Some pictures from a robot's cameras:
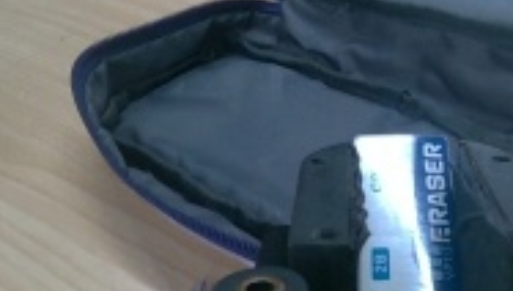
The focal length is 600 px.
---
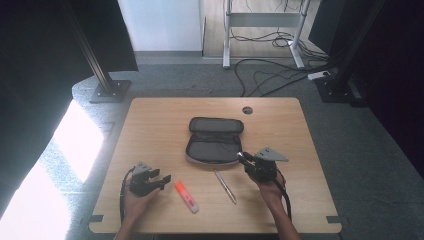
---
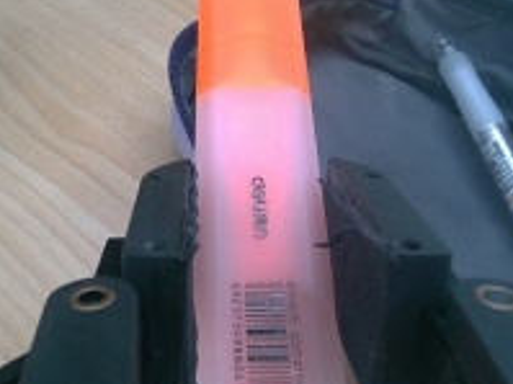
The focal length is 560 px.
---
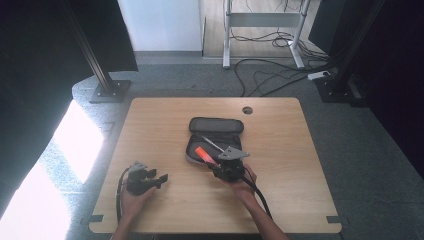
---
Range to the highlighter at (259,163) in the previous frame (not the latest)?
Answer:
~3.9 in
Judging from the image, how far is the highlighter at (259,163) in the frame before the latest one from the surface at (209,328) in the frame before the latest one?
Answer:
~1.2 in
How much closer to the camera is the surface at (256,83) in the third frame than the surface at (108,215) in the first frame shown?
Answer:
6.2 in
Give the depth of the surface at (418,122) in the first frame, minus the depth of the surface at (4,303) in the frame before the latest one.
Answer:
3.0 in
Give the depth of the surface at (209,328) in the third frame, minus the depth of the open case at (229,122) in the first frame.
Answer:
-7.8 in
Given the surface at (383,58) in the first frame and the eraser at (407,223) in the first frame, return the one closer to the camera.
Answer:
The eraser at (407,223) in the first frame
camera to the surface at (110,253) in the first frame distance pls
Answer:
~9.9 in
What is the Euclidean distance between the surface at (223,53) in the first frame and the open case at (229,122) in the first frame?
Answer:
~2.4 in
